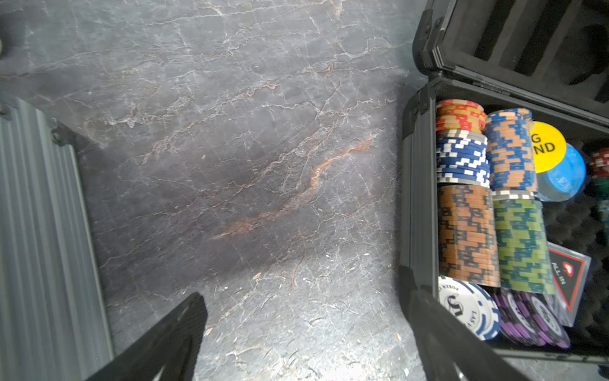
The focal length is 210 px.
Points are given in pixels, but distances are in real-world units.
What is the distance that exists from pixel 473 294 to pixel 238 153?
0.698 ft

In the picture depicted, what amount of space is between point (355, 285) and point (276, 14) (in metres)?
0.274

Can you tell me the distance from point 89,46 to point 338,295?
11.56 inches

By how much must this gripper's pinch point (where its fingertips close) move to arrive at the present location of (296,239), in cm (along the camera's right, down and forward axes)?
(-0.9, -0.7, 8.7)

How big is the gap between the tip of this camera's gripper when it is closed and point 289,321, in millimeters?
88

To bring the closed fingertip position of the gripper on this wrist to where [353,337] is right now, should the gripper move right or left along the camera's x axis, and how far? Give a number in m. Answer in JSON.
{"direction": "right", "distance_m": 0.038}

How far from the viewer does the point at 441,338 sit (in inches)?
2.95

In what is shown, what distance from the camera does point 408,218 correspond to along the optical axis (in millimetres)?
189

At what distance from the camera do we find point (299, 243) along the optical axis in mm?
182

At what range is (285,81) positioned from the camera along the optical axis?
0.217 metres

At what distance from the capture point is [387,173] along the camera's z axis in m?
0.218

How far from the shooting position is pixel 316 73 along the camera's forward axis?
228 mm

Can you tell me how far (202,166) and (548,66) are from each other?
34.1cm

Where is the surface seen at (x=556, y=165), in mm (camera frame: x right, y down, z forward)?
(243, -18, 206)

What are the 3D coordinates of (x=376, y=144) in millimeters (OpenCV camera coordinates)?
(72, -39, 223)

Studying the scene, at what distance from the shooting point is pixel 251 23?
8.86 inches

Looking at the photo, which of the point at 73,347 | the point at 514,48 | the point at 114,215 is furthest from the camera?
the point at 514,48

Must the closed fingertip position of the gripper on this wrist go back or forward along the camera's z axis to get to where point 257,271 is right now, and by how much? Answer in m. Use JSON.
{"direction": "forward", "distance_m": 0.075}

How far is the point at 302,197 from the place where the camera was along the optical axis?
0.193 metres

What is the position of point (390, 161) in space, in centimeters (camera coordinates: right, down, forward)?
(8.7, -2.3, 22.1)

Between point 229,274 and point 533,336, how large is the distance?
233 millimetres

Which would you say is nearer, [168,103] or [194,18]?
[168,103]

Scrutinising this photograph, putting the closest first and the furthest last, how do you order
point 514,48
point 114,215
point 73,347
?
1. point 73,347
2. point 114,215
3. point 514,48

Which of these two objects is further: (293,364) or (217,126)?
(217,126)

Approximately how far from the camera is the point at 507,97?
8.07 inches

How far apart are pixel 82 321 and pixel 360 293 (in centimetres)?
18.6

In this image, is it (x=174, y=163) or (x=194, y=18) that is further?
(x=194, y=18)
